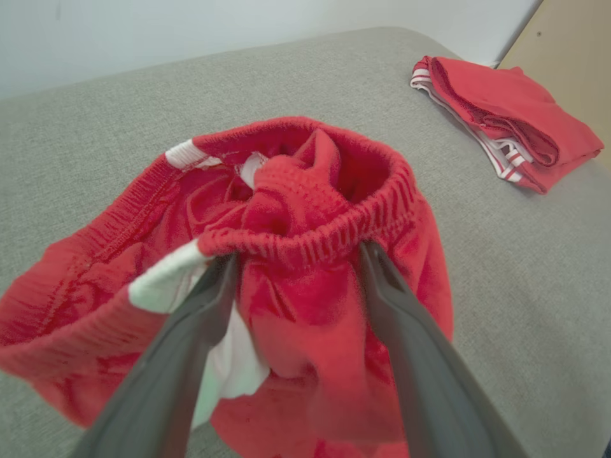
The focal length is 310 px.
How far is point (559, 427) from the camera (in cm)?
19.1
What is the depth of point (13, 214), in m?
0.177
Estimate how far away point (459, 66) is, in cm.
33.5
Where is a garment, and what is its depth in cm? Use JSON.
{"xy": [538, 142], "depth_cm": 28.2}
